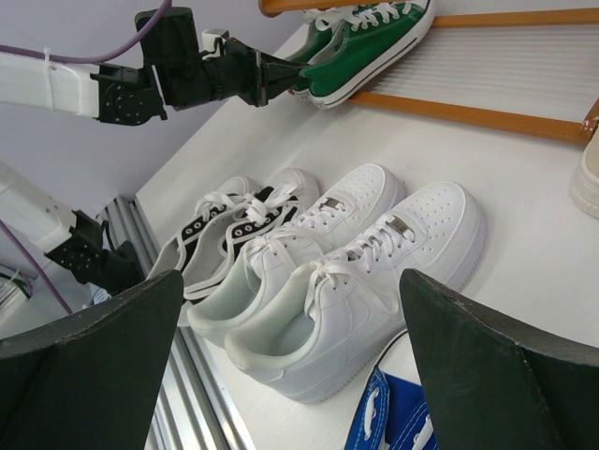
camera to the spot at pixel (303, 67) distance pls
21.0 inches
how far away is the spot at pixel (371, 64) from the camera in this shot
21.4 inches
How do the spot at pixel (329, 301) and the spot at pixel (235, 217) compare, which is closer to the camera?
the spot at pixel (329, 301)
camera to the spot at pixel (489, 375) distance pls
3.2 inches
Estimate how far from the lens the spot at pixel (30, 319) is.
31.0 inches
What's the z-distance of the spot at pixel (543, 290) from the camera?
12.6 inches
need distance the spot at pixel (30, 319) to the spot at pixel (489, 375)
37.7 inches
